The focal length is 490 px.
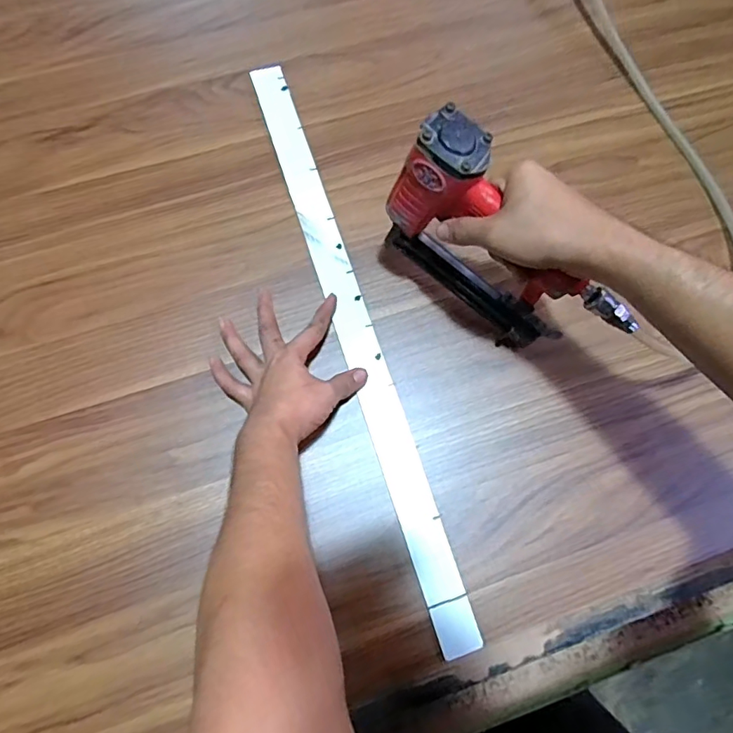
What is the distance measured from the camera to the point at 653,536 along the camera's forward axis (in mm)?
529

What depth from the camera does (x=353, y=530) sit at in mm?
510

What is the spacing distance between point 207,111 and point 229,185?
11.2cm

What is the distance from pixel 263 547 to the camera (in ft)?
1.01

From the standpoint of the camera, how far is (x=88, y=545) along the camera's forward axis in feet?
1.64

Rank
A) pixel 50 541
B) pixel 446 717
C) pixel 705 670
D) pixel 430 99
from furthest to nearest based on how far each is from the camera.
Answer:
pixel 705 670
pixel 430 99
pixel 446 717
pixel 50 541

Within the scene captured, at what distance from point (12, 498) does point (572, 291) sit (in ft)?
1.95

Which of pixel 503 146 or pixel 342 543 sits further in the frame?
pixel 503 146

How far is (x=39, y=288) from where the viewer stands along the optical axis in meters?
0.58

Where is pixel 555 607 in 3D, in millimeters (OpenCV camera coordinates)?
(193, 247, 508)

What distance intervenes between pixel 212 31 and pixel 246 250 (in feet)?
1.12

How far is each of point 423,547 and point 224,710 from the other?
0.31 meters

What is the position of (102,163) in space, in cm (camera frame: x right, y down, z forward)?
(-33.0, -25.4, 61.8)

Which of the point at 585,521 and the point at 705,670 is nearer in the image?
the point at 585,521

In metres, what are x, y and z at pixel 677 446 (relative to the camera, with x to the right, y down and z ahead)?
(0.347, 0.090, 0.551)

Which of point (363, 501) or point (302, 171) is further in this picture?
point (302, 171)

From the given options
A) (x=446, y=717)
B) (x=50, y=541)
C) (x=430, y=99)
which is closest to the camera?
(x=50, y=541)

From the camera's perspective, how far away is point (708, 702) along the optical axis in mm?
1216

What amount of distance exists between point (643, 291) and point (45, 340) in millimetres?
601

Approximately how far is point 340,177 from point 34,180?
0.38 m

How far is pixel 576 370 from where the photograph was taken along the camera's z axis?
563 millimetres

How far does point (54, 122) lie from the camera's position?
641 millimetres

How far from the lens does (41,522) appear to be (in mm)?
508
